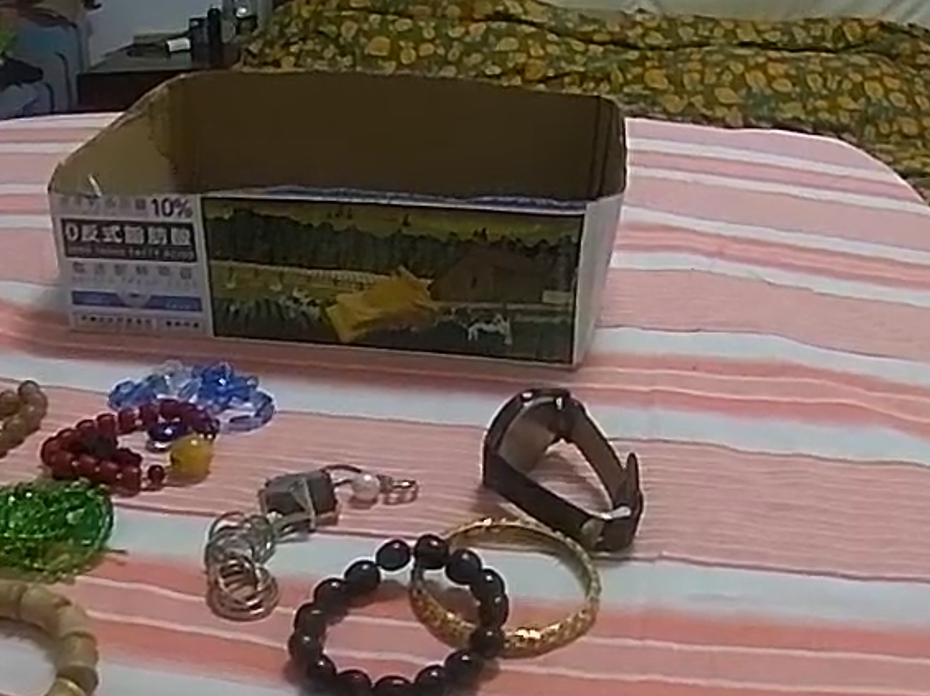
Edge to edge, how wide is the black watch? 6.9cm
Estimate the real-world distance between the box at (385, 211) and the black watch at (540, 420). 13.0cm
